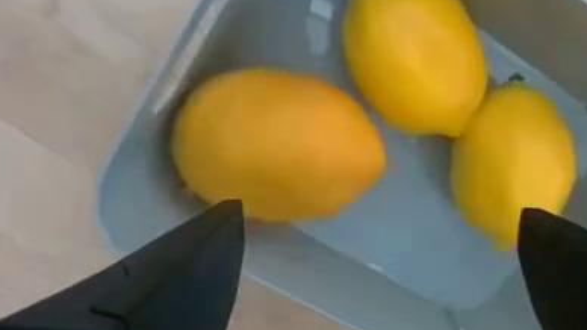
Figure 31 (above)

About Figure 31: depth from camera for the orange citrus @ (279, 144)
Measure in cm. approx. 17.4 centimetres
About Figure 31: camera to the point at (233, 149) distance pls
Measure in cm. approx. 17.5 centimetres
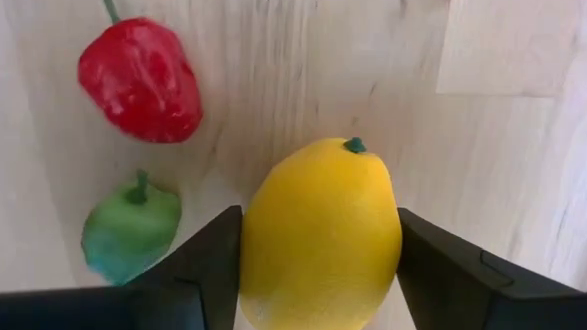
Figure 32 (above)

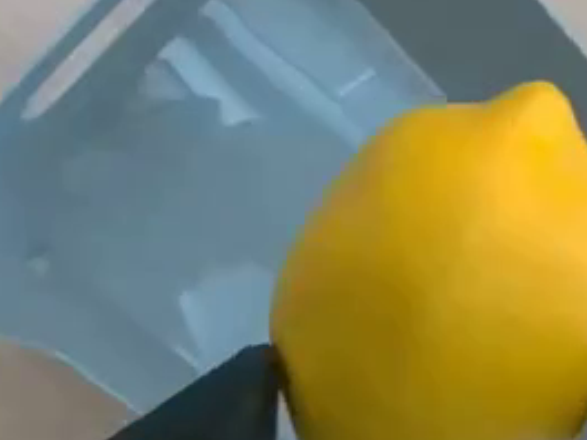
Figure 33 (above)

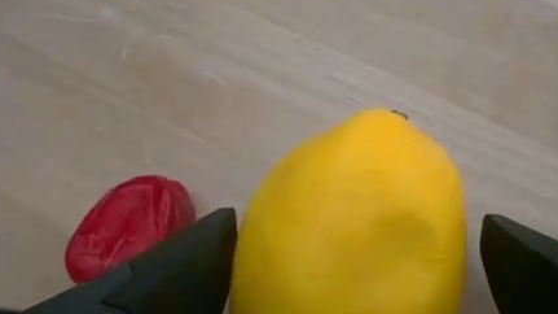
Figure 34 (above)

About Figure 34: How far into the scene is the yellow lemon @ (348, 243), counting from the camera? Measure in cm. approx. 8.1 centimetres
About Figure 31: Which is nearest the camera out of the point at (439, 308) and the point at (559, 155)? the point at (559, 155)
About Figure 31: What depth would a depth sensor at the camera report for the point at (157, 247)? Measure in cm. approx. 8.3 centimetres
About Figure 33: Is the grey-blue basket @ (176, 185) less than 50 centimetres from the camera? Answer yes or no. yes
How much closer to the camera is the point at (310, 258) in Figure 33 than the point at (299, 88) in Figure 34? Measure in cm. 3.9 centimetres
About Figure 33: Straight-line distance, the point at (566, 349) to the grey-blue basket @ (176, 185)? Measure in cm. approx. 16.2 centimetres
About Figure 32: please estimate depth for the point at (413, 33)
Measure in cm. approx. 11.0 centimetres
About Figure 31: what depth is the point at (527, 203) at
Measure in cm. approx. 18.4 centimetres
